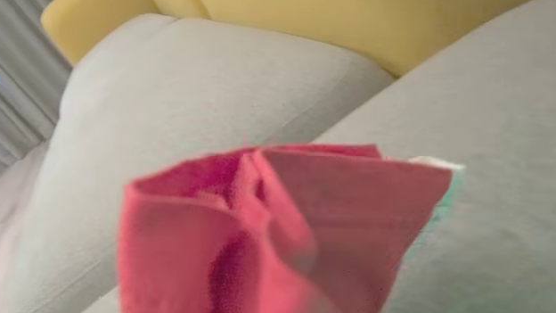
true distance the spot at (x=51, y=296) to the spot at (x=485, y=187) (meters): 0.44
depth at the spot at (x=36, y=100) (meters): 3.15
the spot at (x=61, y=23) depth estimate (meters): 2.39
